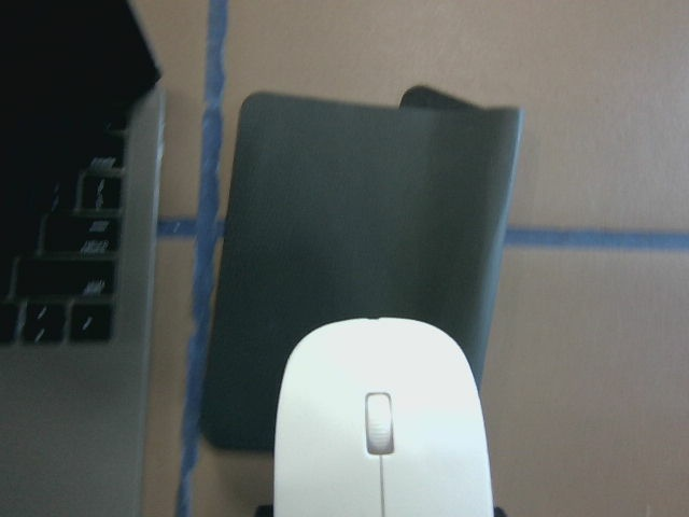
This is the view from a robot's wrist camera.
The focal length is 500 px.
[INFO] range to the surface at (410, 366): 13.8 cm
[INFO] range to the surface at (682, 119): 26.7 cm
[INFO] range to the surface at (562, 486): 22.7 cm
